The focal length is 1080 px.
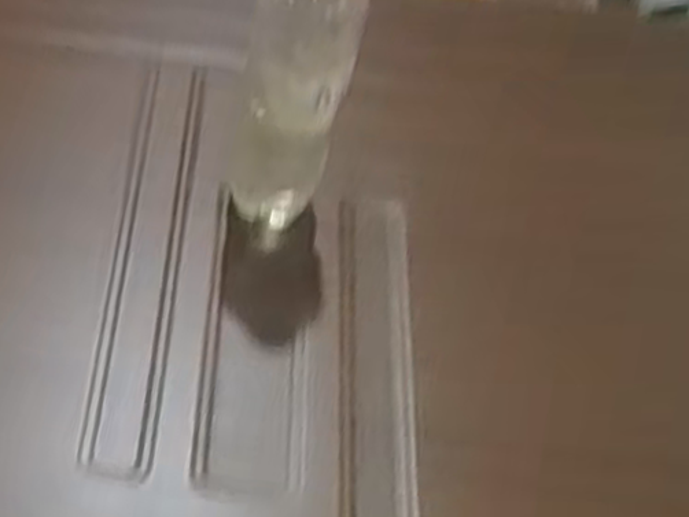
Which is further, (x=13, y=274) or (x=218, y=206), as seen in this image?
(x=218, y=206)

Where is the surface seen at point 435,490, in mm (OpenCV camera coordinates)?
(50, 129, 611)

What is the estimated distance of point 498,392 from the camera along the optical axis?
66.6 cm

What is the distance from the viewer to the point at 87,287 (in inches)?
26.21

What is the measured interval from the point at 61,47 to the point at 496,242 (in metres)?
0.35

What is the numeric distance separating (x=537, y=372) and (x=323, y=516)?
17.8 cm

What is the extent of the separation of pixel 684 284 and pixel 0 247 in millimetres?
463

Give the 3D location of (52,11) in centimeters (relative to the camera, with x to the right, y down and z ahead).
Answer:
(-22.0, -18.7, 81.2)

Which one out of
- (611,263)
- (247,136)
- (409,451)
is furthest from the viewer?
(611,263)

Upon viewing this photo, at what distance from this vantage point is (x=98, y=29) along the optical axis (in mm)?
819

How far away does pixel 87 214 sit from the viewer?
71.4cm

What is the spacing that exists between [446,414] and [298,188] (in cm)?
17.0

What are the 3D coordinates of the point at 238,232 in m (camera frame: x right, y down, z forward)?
(-0.071, -0.017, 0.721)

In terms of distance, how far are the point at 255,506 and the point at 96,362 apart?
0.13m

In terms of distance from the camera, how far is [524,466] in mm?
633

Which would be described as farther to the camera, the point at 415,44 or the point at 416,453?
the point at 415,44

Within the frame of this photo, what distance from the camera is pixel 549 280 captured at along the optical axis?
2.508 ft

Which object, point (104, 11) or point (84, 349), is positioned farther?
point (104, 11)

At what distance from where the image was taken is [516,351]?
694 mm

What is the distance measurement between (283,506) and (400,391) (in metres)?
0.11

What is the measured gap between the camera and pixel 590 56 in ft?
2.87

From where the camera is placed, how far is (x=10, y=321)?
24.99 inches

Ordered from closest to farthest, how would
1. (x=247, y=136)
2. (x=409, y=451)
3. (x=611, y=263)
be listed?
(x=409, y=451) < (x=247, y=136) < (x=611, y=263)
